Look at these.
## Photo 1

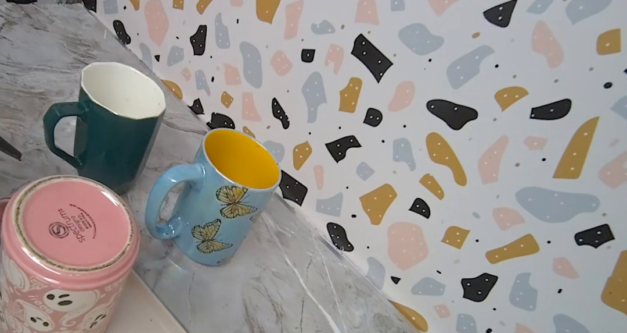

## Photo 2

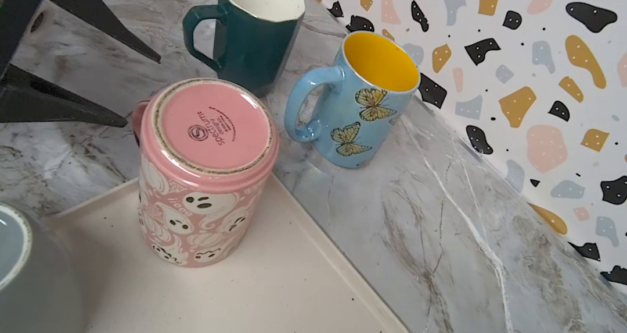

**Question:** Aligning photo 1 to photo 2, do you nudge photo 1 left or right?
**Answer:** right

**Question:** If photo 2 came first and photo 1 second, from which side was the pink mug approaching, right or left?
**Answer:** right

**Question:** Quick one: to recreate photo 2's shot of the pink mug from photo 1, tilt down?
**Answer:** yes

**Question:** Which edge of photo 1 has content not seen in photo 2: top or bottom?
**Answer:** top

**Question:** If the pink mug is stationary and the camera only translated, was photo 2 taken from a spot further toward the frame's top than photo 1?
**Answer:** no

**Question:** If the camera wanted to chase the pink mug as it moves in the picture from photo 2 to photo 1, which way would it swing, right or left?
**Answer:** left

